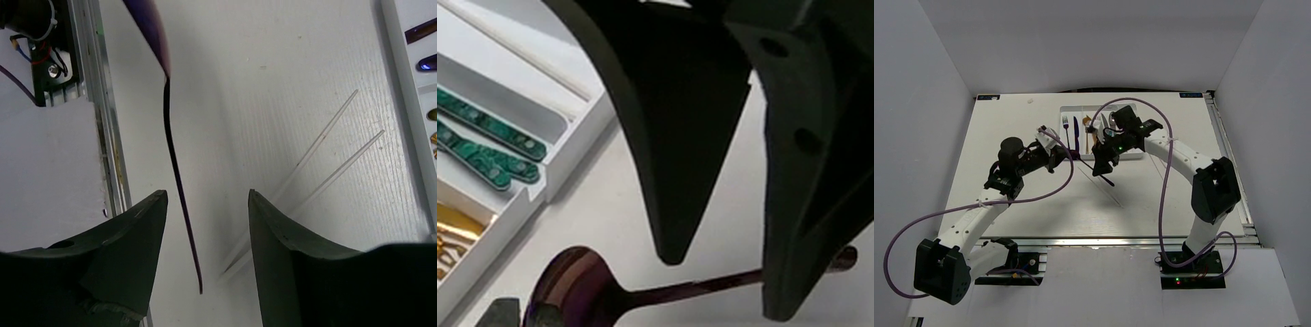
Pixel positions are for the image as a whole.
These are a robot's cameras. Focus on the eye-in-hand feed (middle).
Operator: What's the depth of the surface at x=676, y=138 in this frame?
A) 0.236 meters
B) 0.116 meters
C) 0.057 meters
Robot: A
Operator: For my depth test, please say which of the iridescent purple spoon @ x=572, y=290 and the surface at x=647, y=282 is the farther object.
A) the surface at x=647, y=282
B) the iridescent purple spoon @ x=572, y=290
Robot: A
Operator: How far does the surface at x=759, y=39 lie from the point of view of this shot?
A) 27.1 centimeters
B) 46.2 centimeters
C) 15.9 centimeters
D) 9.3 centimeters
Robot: C
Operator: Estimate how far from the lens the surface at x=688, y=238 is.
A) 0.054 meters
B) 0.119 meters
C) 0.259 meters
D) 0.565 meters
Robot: C
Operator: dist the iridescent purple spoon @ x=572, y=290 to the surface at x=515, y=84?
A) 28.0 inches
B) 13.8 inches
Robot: B
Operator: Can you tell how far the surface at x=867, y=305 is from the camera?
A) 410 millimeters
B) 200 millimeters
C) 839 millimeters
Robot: A
